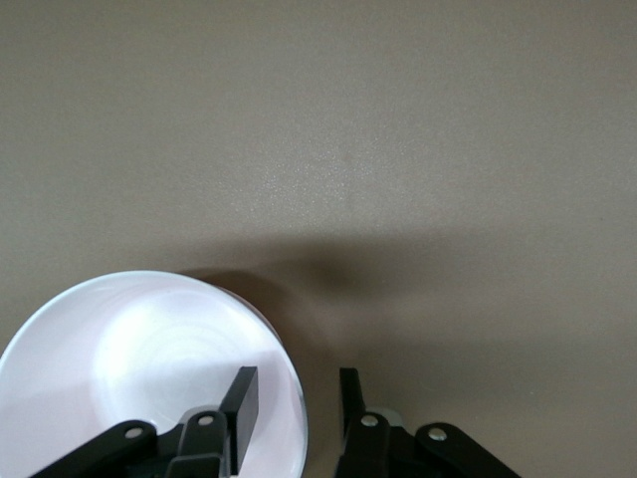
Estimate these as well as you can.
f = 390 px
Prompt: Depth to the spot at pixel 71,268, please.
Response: The depth of the spot at pixel 71,268 is 186 millimetres.

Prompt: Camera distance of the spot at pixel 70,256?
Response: The distance between the lens and the spot at pixel 70,256 is 186 millimetres.

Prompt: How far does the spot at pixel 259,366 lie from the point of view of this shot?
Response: Looking through the camera, the spot at pixel 259,366 is about 189 millimetres away.

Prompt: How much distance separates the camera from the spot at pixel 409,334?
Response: The distance between the lens and the spot at pixel 409,334 is 186 millimetres.

